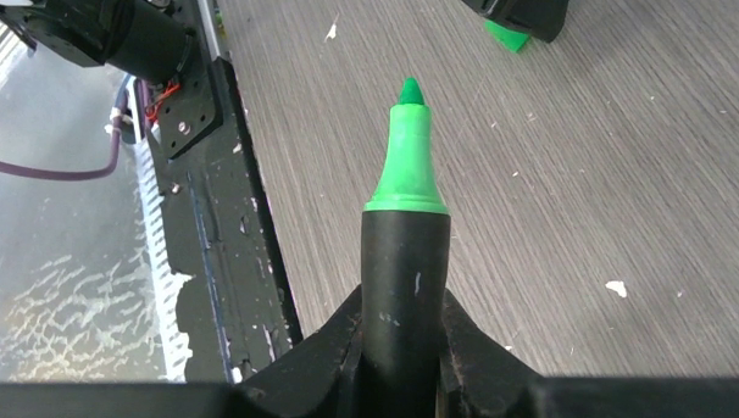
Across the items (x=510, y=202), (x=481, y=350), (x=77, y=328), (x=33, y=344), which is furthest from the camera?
(x=33, y=344)

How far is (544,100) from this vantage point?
0.955 feet

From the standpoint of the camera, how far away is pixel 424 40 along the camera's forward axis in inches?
13.92

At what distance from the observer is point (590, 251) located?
256 mm

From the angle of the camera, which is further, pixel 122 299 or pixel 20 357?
pixel 20 357

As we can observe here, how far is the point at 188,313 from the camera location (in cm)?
42.0

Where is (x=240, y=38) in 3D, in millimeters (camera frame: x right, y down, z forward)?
(-111, -149, 478)

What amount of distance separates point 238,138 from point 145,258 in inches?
5.39

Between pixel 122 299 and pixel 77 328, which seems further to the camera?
pixel 77 328

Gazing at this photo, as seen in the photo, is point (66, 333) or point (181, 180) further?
point (66, 333)

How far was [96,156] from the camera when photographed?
0.57 meters

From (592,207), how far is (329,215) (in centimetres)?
17.4

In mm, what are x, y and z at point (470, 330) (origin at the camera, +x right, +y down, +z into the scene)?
(21, 25, 106)

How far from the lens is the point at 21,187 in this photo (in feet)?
2.16

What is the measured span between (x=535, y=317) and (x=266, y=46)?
31.9cm

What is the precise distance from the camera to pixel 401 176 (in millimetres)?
97

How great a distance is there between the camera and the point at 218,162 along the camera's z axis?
449 mm

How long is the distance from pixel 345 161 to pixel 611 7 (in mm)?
188

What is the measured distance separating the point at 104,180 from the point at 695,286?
0.53m

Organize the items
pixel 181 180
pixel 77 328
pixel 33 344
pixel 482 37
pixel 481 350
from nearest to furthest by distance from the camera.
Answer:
pixel 481 350 < pixel 482 37 < pixel 181 180 < pixel 77 328 < pixel 33 344

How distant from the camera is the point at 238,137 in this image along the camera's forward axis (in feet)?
1.46

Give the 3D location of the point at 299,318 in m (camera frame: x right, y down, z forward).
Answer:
(-0.046, 0.074, 0.356)

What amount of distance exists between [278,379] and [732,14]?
0.908 feet
